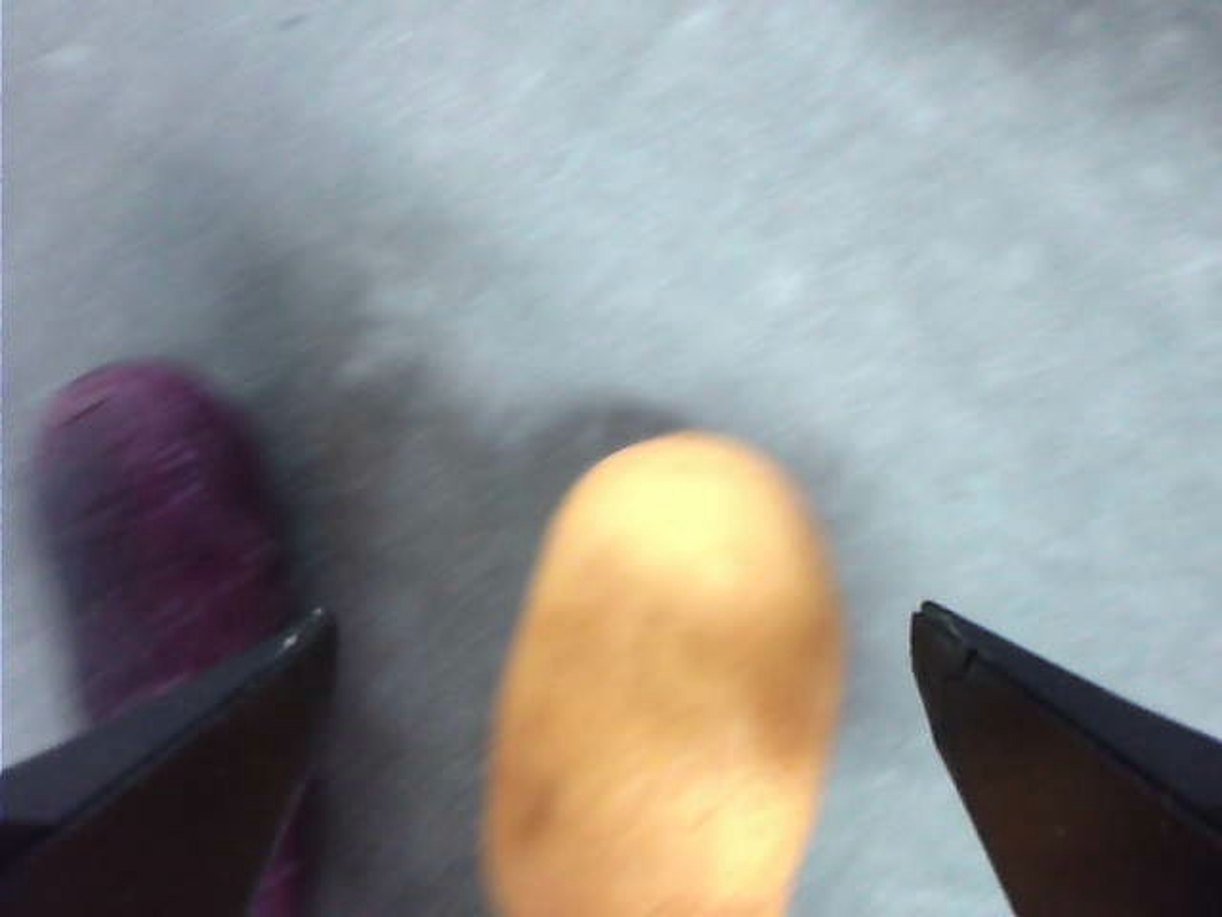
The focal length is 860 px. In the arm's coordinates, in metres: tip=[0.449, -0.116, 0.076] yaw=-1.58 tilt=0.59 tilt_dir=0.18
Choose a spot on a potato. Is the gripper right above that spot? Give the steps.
Potato: pixel (669, 669)
Where the gripper would land: (632, 636)
Gap right in the image: about 0.006 m
Gap up in the image: about -0.005 m
Image right, in the arm's axes = (cos(yaw), sin(yaw)) = (cos(-1.58), sin(-1.58)) = (-0.009, -1.000)
Image up, in the arm's axes = (-sin(yaw), cos(yaw)) = (1.000, -0.009)
Move = gap right * image right + gap up * image up = 0.006 * (-0.009, -1.000) + (-0.005) * (1.000, -0.009) = (-0.005, -0.006) m
New position = tip + move = (0.449, -0.116) + (-0.005, -0.006) = (0.444, -0.122) m
Distance to move = sqrt((-0.005)^2 + (-0.006)^2) = 0.008 m
Lined up (within 0.02 m)? 0.008 < 0.02, so yes
